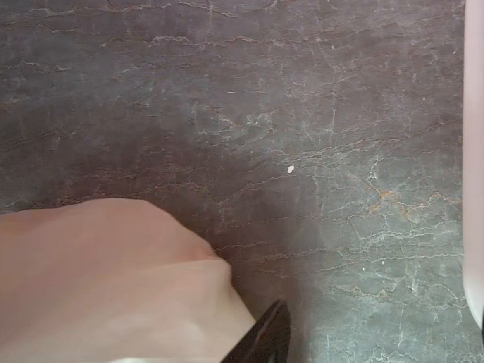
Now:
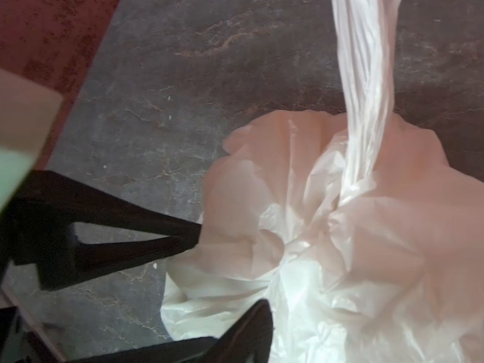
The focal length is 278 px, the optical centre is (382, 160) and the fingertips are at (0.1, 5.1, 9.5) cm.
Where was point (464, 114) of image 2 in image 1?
[267, 183]
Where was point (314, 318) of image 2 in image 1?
out of view
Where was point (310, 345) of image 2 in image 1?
out of view
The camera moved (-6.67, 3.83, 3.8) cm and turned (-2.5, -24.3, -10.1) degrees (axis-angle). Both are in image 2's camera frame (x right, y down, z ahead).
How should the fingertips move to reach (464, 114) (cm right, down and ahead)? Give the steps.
Same point in image 1: (267, 183)
Lens distortion: small
Corrected for the turn = (267, 183) rotated by (2.5, 24.3, 10.1) degrees = (389, 160)
Disparity in x = 389 - 464 = -75 px
Pixels from centre = 389 - 382 = 7 px
Depth = (focal length * move right - pixels from centre * move ahead) / disparity = (278 * (-6.67) - 7 * 3.8) / (-75) = (-1854.26 - 26.6) / (-75) = -1880.86 / (-75) = 25.1 cm
Right of the camera: about 7.4 cm
Down from the camera: about -3.9 cm
From the fingertips = (right, down, depth) - fingertips = (7.4, -3.9, 25.1) - (0.1, 5.1, 9.5) = (7.3, -9.0, 15.6) cm
Between the fingers? no
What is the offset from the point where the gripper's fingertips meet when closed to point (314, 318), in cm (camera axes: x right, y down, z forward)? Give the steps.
Same point in image 1: out of view, so can't triangulate
Estimated depth: about 12.7 cm
Right of the camera: about -3.1 cm
Down from the camera: about 6.8 cm
From the fingertips = (right, down, depth) - fingertips = (-3.1, 6.8, 12.7) - (0.1, 5.1, 9.5) = (-3.2, 1.7, 3.2) cm
Between the fingers? no
